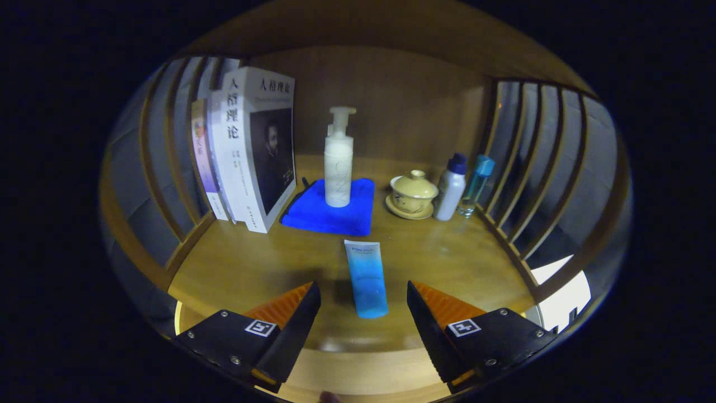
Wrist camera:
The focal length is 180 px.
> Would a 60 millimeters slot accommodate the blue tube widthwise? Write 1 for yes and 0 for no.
1
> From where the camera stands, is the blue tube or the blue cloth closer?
The blue tube
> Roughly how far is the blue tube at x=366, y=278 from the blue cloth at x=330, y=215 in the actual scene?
About 134 millimeters
